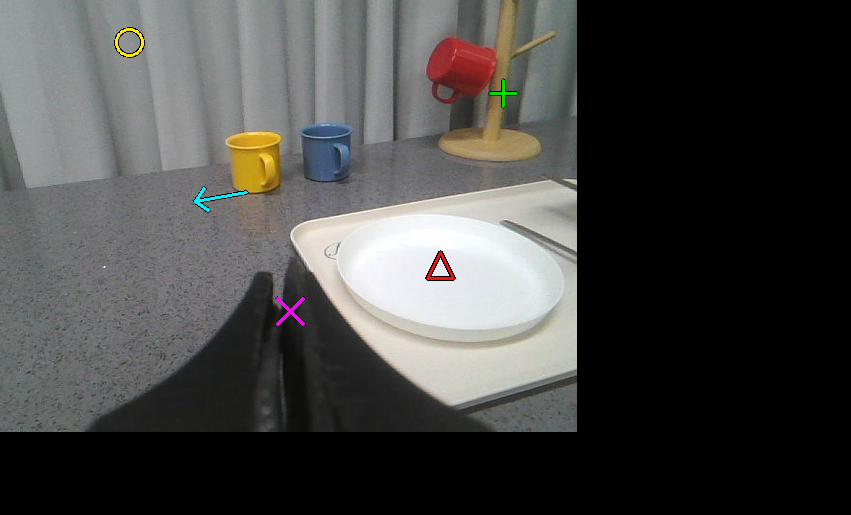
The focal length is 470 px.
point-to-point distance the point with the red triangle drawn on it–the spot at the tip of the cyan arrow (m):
0.329
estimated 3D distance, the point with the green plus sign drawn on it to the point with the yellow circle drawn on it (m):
0.566
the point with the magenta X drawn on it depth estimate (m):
0.105
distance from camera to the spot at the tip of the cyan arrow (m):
0.625
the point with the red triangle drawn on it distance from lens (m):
0.440
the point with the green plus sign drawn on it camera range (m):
0.725
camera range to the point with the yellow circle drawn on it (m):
0.675
